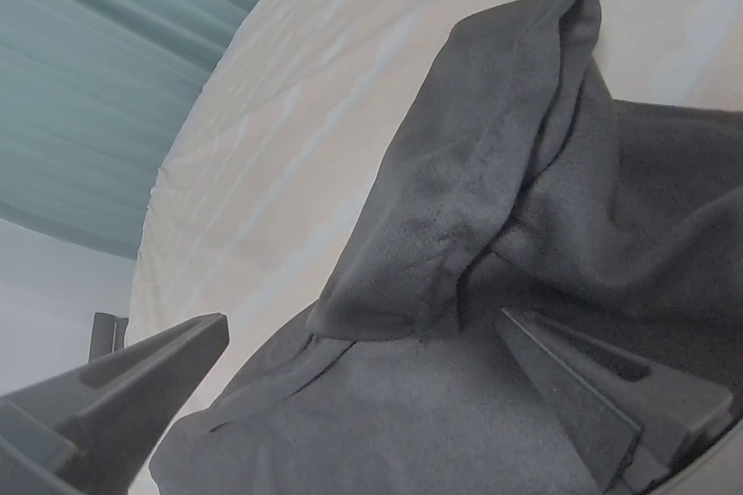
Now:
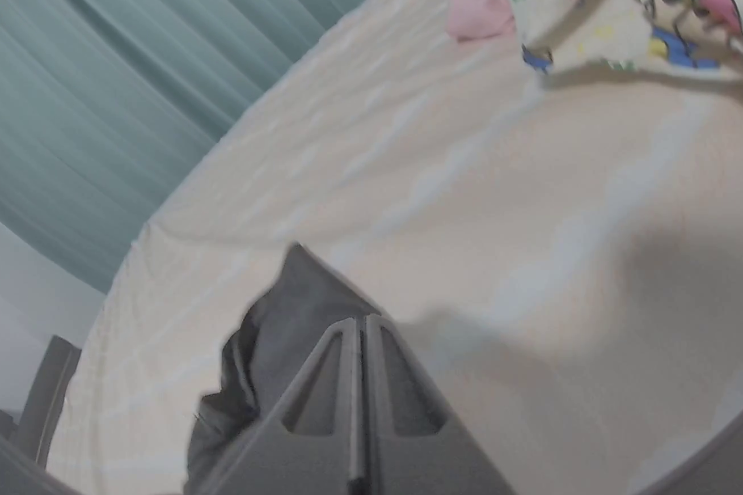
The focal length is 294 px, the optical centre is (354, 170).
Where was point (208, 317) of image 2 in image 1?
[274, 154]
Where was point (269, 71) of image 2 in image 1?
out of view
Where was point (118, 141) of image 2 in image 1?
[112, 100]
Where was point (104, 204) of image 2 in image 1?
[112, 168]
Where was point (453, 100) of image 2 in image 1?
out of view
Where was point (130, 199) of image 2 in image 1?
[136, 156]
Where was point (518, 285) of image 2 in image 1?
out of view
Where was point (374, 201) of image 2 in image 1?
out of view
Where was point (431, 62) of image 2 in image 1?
out of view
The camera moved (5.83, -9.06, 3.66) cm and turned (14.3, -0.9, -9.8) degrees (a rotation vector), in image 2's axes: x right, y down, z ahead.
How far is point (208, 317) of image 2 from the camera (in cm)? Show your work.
Match in image 1: (274, 154)
Lens distortion: too large to triangulate
Depth ≈ 22.9 cm
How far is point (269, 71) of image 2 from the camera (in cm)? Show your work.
Match in image 1: out of view, so can't triangulate
Depth ≈ 120.5 cm
